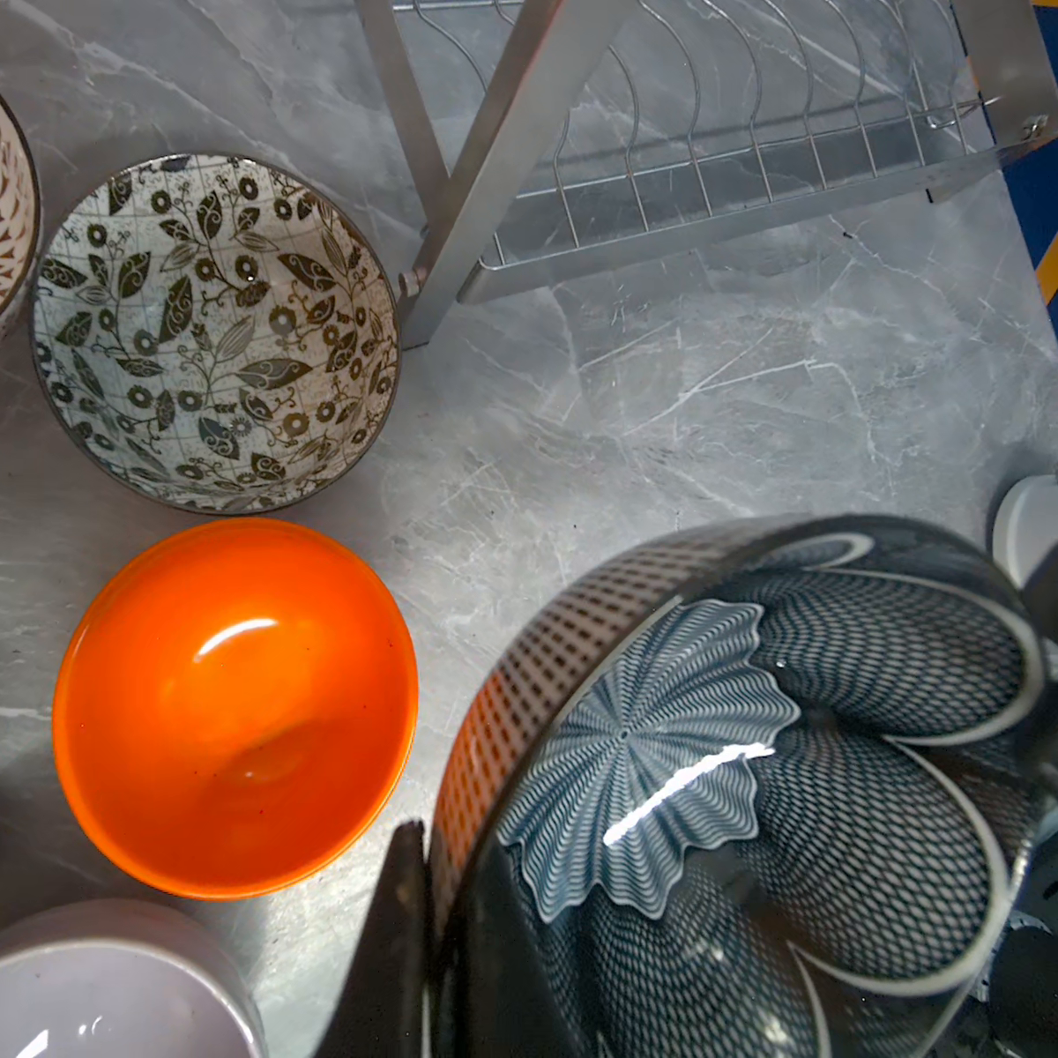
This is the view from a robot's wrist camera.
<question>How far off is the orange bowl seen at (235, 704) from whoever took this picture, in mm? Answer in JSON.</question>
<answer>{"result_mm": 227}</answer>
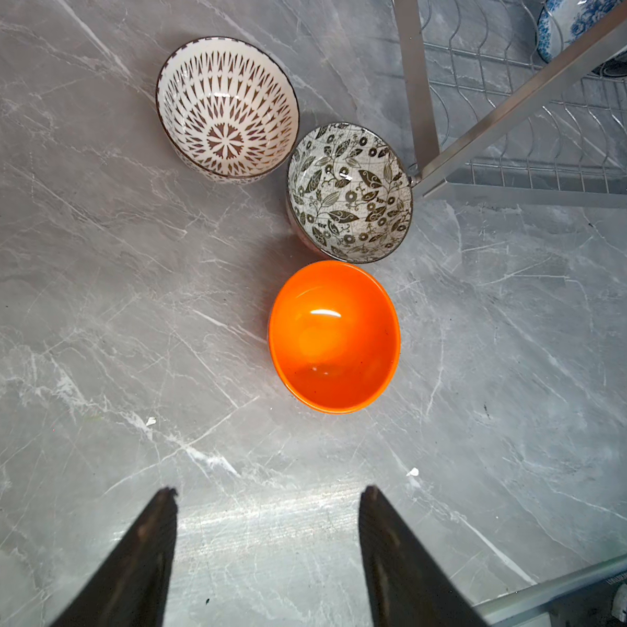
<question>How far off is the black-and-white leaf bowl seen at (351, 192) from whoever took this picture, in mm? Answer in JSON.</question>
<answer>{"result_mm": 344}</answer>
